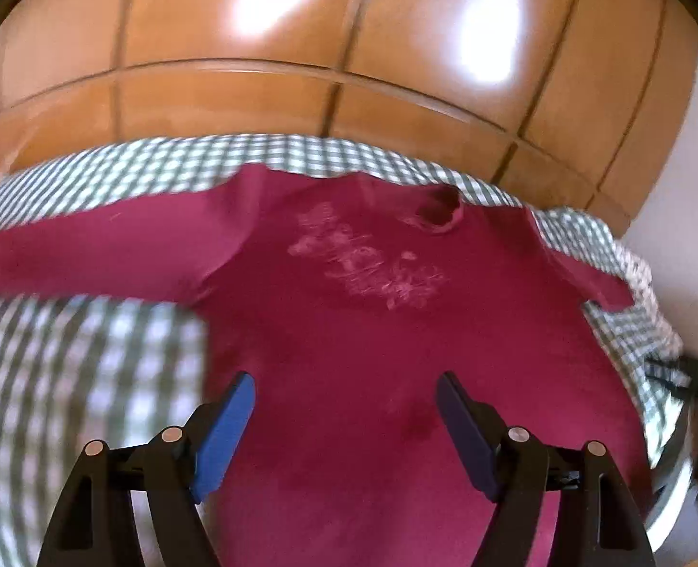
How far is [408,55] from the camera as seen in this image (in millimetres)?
374

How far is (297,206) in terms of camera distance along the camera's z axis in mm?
273

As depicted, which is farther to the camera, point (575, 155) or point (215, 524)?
point (575, 155)

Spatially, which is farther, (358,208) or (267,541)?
(358,208)

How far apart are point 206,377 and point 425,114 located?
53.5 centimetres

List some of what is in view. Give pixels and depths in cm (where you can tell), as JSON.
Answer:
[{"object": "green-and-white checked cloth", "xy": [83, 345]}, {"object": "dark red long-sleeved shirt", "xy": [347, 316], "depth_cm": 20.8}]

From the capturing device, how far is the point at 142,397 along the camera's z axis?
14.4cm

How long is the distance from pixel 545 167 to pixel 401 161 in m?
0.396

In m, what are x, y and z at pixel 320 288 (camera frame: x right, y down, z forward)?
(-0.021, 0.004, 0.218)

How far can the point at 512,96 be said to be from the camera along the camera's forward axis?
0.418 meters

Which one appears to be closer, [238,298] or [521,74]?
[238,298]

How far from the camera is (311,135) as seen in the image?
47.6 centimetres

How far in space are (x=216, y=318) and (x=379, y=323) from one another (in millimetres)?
117

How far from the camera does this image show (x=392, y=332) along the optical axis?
20.8 cm

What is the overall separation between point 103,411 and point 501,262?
15.37 inches

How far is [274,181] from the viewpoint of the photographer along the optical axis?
0.935 feet

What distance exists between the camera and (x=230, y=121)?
1.406 ft

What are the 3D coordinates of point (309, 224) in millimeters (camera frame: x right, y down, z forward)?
(-36, -54, 261)
